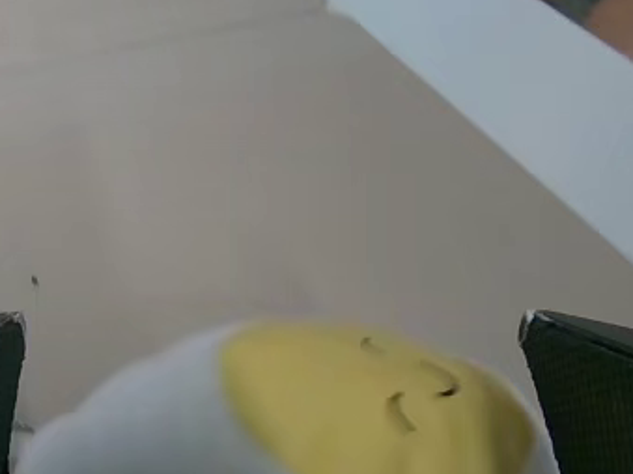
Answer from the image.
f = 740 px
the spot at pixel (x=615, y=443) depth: 8.5 centimetres.
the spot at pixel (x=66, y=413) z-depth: 13.1 centimetres.
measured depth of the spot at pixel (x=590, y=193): 21.6 centimetres.
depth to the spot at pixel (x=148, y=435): 9.6 centimetres.
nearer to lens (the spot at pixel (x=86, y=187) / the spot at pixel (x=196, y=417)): The spot at pixel (x=196, y=417).
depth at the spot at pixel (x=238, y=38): 24.8 centimetres.
